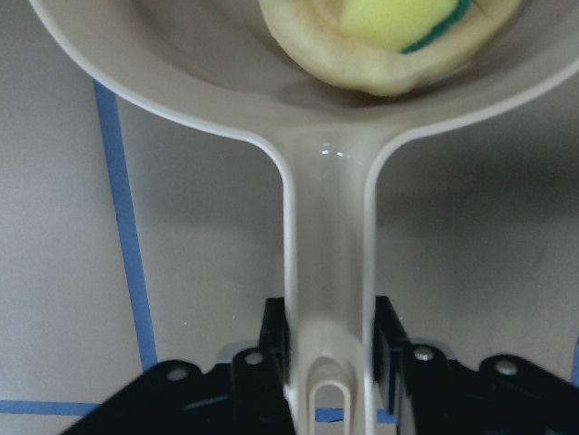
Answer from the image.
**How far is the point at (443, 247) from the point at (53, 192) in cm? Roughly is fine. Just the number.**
20

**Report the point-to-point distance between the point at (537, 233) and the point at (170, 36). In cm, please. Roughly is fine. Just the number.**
19

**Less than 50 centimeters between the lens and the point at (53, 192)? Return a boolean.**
true

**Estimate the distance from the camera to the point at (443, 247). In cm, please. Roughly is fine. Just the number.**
21

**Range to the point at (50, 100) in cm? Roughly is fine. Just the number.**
20

